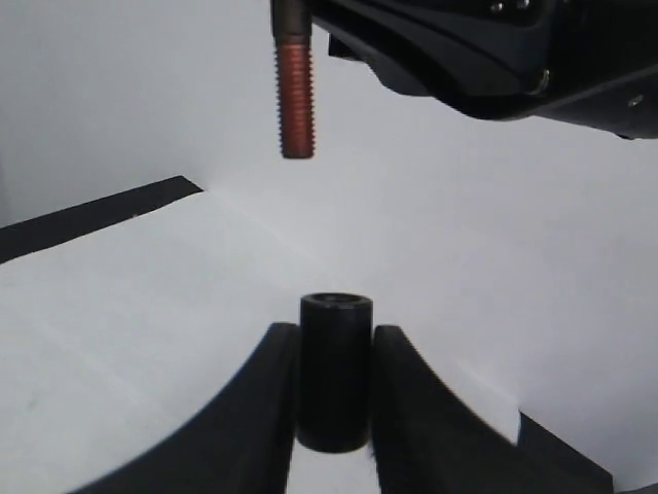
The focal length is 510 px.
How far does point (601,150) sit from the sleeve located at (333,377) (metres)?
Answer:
0.587
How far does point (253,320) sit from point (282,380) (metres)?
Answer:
0.567
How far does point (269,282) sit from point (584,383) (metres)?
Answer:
0.444
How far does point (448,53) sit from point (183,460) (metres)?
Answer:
0.113
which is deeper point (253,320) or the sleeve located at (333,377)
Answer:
point (253,320)
